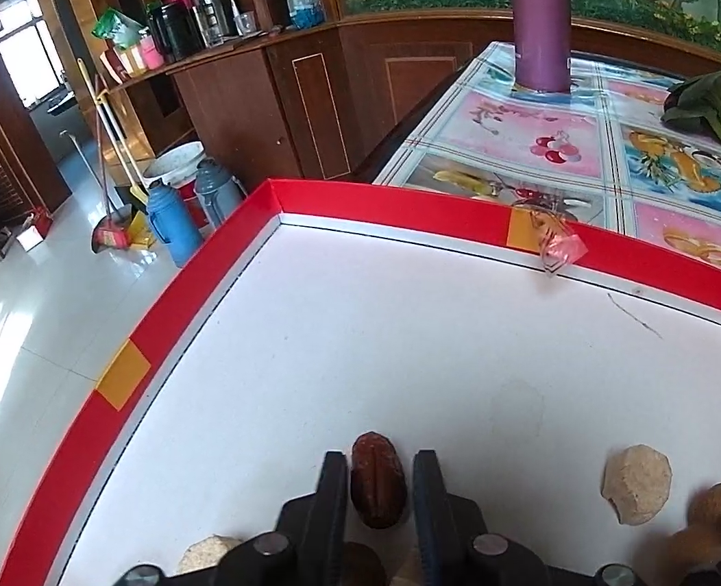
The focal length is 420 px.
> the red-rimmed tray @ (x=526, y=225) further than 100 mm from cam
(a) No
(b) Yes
(b)
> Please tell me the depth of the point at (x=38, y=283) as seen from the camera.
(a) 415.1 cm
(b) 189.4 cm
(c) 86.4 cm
(b)
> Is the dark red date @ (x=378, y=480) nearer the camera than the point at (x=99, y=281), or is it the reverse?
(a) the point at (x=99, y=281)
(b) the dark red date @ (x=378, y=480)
(b)
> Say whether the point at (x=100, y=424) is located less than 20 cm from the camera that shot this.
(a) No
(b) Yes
(b)
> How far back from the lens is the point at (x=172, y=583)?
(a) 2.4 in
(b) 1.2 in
(a)
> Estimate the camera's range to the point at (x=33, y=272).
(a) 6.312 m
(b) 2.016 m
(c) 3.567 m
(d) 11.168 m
(b)
